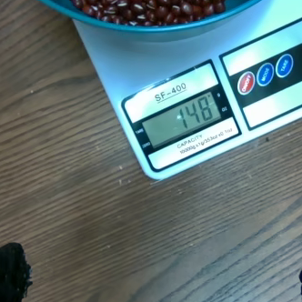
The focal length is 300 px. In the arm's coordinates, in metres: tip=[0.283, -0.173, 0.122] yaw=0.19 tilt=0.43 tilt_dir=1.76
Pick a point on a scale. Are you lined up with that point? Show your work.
Scale: at (280, 93)
Spot straight below the gripper: (170, 196)
Gap right in the picture ≈ 0.077 m
Gap up in the picture ≈ 0.075 m
Picture right, in the arm's axes = (cos(yaw), sin(yaw)) = (cos(0.19), sin(0.19)) = (0.982, 0.189)
Picture up, in the arm's axes = (-sin(yaw), cos(yaw)) = (-0.189, 0.982)
Move = gap right · picture right + gap up · picture up = 0.077 · (0.982, 0.189) + 0.075 · (-0.189, 0.982) = (0.061, 0.088) m
Goal = tip + move = (0.283, -0.173) + (0.061, 0.088) = (0.344, -0.085) m
Distance to move = √(0.061² + 0.088²) = 0.107 m
Lined up (within 0.02 m)? 0.107 ≥ 0.02, so no
